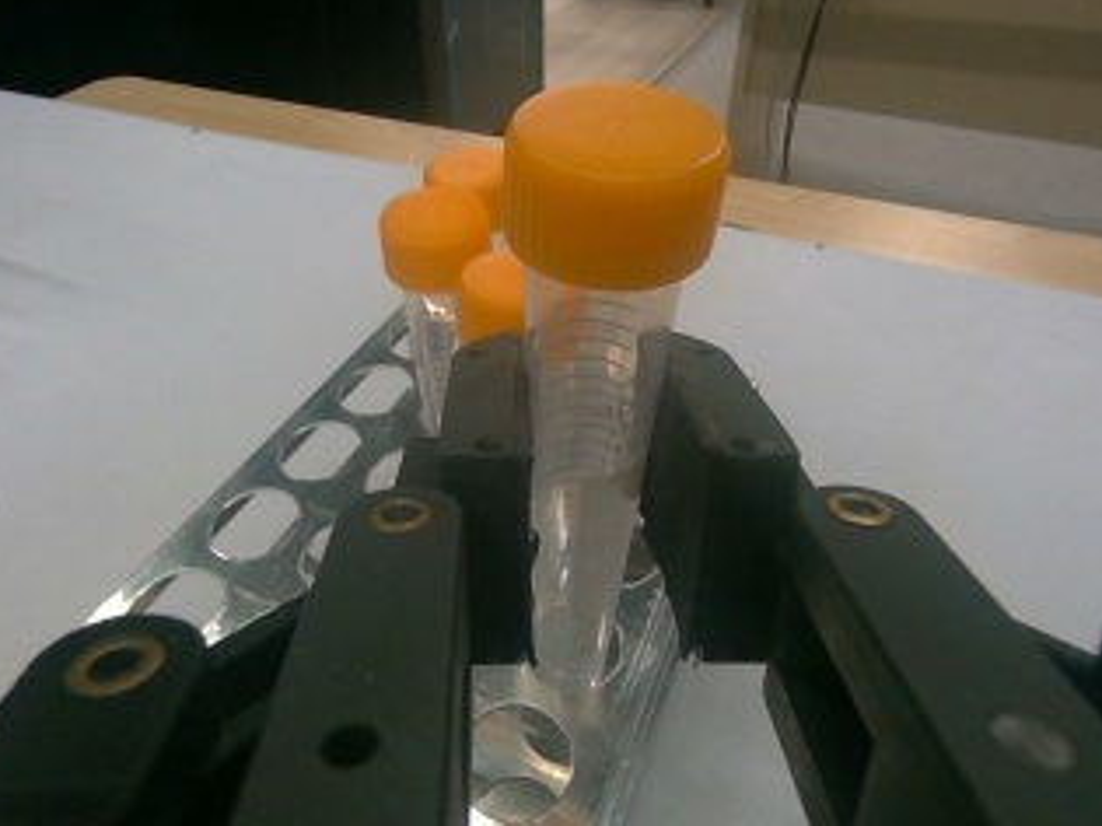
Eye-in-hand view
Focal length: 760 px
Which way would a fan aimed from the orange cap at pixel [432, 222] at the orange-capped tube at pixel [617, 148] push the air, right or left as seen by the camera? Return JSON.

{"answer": "right"}

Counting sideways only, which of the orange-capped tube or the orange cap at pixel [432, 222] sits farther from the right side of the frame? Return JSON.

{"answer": "the orange cap"}

